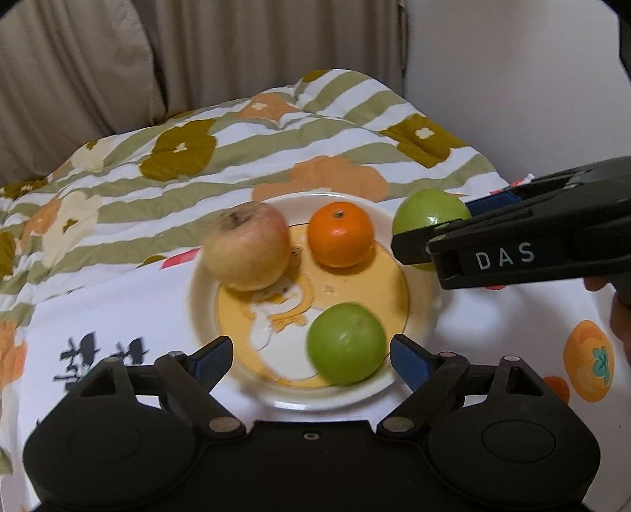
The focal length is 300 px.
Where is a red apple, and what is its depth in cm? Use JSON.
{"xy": [247, 246], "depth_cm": 20.6}
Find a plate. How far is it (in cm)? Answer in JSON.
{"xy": [197, 299], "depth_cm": 22.4}
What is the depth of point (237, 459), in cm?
5.0
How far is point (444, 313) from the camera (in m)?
0.231
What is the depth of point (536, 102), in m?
0.539
